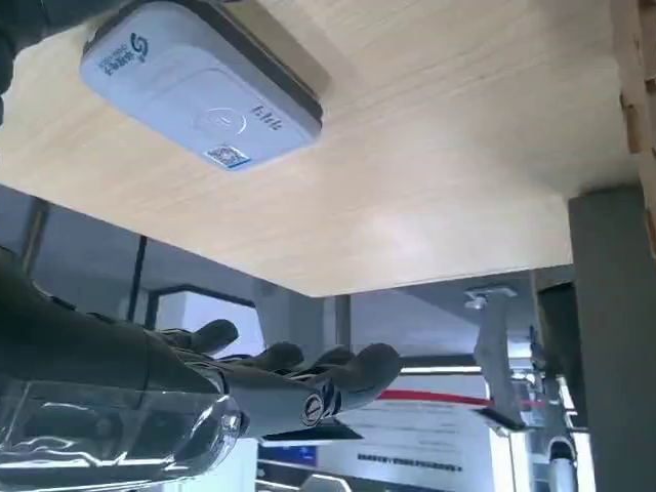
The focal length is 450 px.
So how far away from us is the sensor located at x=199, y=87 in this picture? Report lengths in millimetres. 231 mm
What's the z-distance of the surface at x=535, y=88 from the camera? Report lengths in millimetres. 274 mm
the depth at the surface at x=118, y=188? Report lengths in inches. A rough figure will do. 16 in
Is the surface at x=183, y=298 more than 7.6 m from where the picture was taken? no
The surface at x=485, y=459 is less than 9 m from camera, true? yes
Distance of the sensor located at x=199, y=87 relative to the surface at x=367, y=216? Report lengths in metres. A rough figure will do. 0.26 m
